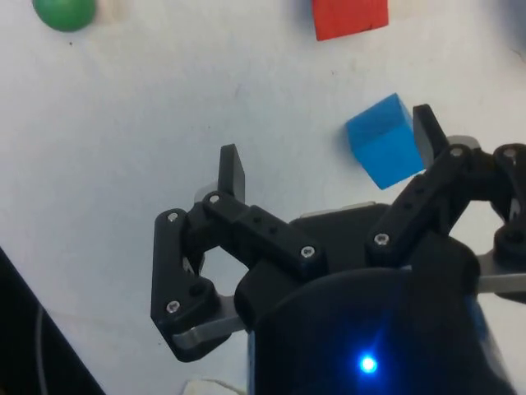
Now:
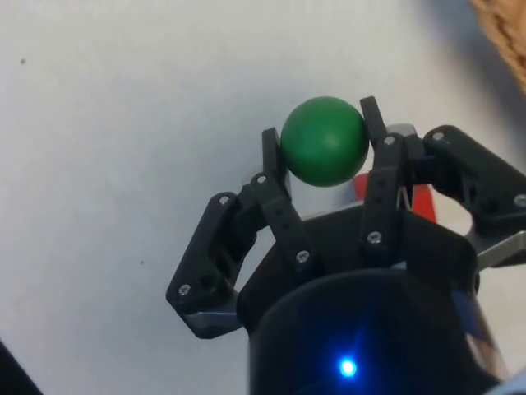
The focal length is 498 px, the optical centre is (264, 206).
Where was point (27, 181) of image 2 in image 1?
out of view
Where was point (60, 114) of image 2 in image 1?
out of view
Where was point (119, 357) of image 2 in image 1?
[49, 163]
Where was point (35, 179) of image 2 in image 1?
out of view
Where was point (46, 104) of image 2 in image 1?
out of view
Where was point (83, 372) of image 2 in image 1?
[11, 178]
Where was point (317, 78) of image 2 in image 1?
out of view
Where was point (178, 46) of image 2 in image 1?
out of view
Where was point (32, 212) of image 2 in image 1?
out of view
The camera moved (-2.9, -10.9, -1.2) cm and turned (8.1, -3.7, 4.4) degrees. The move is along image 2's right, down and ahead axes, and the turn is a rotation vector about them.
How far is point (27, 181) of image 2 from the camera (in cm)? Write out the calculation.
Match in image 1: out of view, so can't triangulate
Depth ≈ 40.6 cm
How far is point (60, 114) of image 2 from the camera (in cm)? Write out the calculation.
Match in image 1: out of view, so can't triangulate
Depth ≈ 37.5 cm
